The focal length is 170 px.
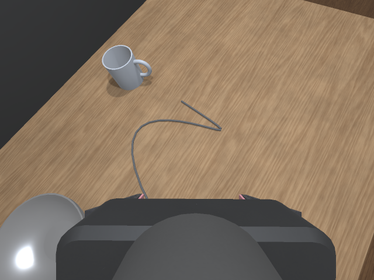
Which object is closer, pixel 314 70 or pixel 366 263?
pixel 314 70

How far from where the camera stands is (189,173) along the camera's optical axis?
1.228ft

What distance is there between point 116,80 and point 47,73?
0.229 m

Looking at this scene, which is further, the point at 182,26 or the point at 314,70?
the point at 182,26

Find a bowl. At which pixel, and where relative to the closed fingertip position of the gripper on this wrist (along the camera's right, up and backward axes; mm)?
(35, 236), offset (-319, -153, -214)

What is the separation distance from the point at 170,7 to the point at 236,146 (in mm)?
516

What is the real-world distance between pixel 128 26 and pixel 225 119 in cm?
45.3

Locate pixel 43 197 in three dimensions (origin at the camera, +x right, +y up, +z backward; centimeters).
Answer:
(-28.7, -11.4, -34.2)

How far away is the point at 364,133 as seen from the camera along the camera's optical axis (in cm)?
36.1

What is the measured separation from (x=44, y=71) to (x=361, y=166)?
0.802 metres

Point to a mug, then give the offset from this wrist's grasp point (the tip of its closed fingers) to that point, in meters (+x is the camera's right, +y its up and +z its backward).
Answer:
(128, 72), offset (-0.145, 0.214, -0.272)

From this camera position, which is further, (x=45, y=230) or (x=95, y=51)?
(x=95, y=51)

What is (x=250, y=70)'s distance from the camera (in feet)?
1.463

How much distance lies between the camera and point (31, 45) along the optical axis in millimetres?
434

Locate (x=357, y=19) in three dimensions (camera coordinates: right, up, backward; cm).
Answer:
(45.9, 32.5, -46.2)

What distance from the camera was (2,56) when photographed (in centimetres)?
40.0

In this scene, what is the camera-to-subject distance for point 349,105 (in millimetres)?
384

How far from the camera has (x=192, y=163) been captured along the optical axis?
0.381m

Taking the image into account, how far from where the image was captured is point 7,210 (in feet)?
1.292
